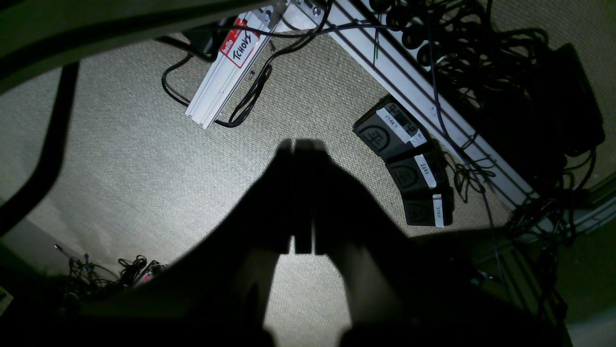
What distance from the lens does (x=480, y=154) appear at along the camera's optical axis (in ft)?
1.760

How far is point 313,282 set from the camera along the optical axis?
0.976m

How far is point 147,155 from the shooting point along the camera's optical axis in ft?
2.629

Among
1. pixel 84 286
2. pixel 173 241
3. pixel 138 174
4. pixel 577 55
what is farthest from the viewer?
pixel 84 286

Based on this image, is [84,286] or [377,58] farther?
[84,286]

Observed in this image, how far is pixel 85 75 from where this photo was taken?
0.682 m

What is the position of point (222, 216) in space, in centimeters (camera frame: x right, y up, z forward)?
(-29.4, -14.5, 89.4)

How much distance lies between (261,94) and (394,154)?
33.9 cm

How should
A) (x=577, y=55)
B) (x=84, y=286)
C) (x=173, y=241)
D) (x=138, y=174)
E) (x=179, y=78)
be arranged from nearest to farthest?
(x=577, y=55)
(x=179, y=78)
(x=138, y=174)
(x=173, y=241)
(x=84, y=286)

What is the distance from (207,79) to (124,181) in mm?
575

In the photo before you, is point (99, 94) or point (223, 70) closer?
point (223, 70)

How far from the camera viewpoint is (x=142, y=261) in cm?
118.3

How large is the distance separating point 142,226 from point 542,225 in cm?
125.4

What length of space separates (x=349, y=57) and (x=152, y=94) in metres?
0.505

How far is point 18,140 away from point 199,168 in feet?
2.058

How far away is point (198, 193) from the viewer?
0.854m

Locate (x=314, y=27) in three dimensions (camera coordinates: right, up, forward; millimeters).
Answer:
(11, 257, 462)

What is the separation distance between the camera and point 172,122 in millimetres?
715

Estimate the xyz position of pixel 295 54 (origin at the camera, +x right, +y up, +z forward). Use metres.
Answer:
(-0.028, 0.249, 0.550)

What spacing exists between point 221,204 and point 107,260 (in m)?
0.820

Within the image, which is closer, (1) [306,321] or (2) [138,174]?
(2) [138,174]

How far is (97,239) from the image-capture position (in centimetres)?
113.8

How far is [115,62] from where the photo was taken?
646 millimetres
